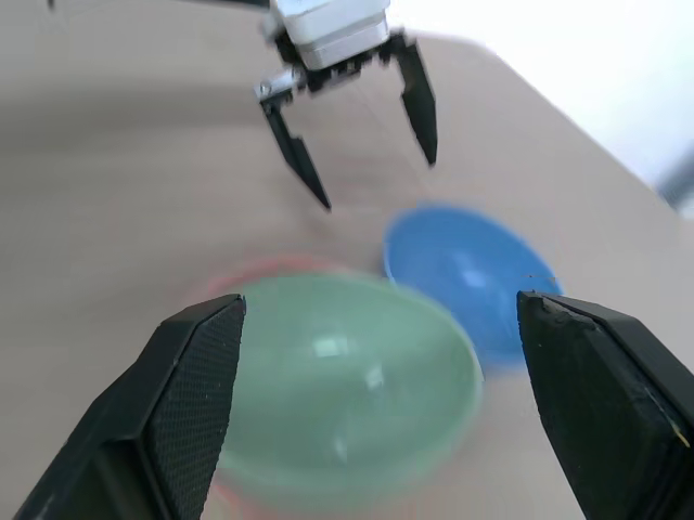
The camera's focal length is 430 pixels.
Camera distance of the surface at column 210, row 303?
Around 0.091 meters.
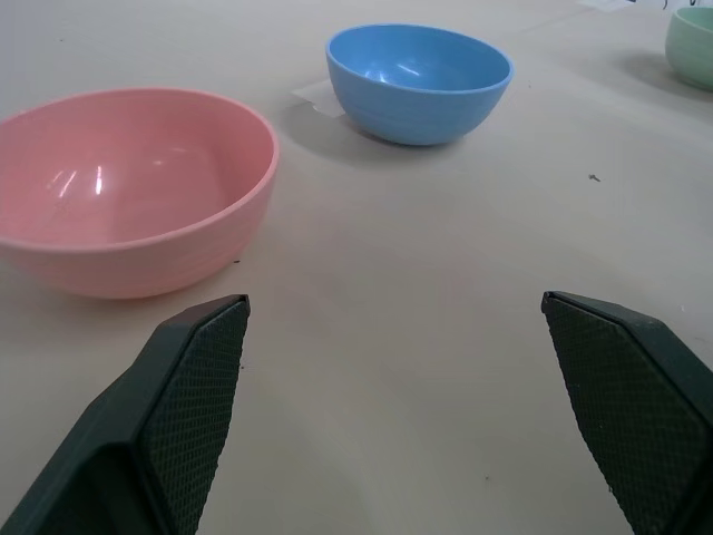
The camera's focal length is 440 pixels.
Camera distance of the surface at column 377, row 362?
Around 0.184 meters.
